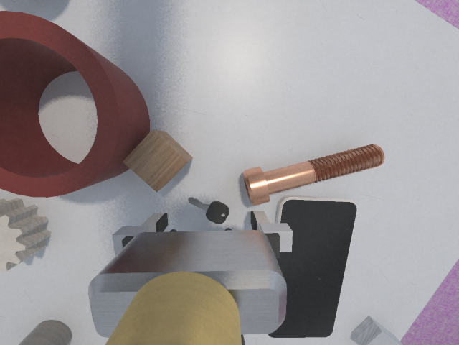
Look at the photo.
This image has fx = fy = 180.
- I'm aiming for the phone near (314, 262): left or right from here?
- Right, as far as I can tell.
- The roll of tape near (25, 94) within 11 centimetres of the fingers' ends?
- No.
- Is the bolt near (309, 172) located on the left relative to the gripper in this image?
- No.
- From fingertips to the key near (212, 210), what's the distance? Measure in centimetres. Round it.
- The key near (212, 210) is 1 centimetre away.
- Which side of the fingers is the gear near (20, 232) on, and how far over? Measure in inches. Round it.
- Approximately 6 inches to the left.
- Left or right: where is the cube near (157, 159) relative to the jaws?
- Left!
